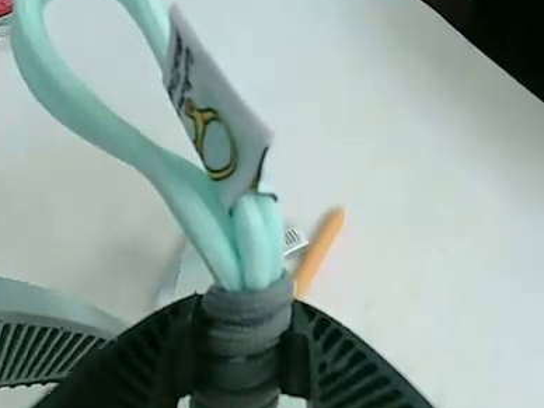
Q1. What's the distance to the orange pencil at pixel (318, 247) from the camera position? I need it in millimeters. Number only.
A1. 424

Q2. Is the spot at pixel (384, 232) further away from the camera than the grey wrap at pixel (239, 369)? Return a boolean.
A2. True

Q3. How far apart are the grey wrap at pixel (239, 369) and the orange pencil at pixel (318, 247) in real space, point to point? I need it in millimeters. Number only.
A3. 301

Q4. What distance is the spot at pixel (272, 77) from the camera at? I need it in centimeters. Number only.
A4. 49.1

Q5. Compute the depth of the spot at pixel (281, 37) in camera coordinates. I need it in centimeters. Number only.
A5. 51.2

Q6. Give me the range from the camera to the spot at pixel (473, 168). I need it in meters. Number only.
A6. 0.474

